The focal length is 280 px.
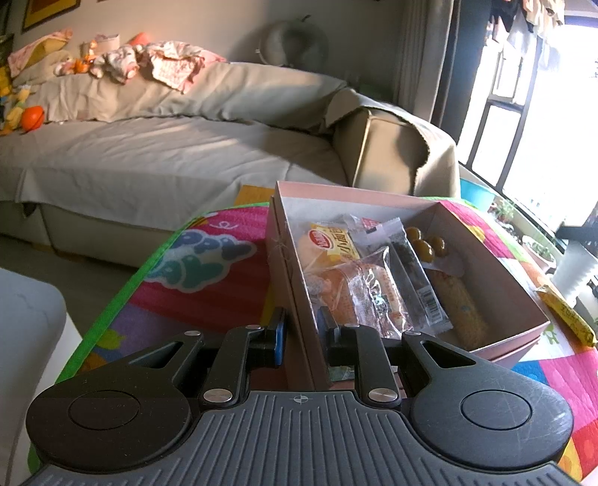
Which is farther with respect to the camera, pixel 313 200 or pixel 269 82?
pixel 269 82

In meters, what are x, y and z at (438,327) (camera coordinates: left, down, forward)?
(-0.107, 0.063, 0.191)

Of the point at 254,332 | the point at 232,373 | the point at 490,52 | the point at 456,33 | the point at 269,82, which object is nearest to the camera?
the point at 232,373

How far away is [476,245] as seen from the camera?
0.233 m

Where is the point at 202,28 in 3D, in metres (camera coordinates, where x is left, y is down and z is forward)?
(0.495, -1.104, 1.043)

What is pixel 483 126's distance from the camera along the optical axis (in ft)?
8.566

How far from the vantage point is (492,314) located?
19.2cm

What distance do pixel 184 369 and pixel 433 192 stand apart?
729 millimetres

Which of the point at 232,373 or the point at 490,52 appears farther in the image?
the point at 490,52

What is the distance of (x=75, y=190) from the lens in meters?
0.637

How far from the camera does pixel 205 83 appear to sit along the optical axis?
1.022 m

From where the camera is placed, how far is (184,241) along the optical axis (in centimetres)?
25.6

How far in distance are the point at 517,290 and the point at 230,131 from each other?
0.948 m

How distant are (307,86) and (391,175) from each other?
2.174 feet

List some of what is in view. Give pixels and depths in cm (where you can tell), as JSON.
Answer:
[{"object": "yellow-labelled bun packet", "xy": [329, 243], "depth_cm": 23.1}, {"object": "yellow wrapped bar", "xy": [568, 314]}, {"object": "orange ball", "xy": [32, 116]}, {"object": "crumbed bar", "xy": [459, 306], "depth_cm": 21.4}, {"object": "pink box", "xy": [497, 336], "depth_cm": 17.7}, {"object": "clear-wrapped cake", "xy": [358, 295]}]

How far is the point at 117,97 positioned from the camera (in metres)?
1.005

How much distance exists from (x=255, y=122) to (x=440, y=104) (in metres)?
0.729

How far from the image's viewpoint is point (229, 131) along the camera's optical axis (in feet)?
2.924
